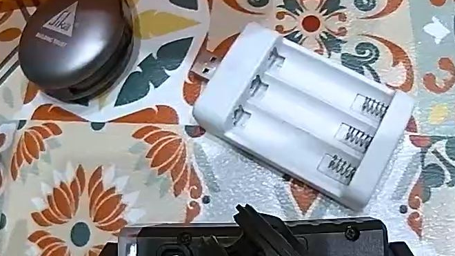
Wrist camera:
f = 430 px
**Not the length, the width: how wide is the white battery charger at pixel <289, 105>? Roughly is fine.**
0.05 metres

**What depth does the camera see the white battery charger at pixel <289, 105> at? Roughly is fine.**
0.17 metres

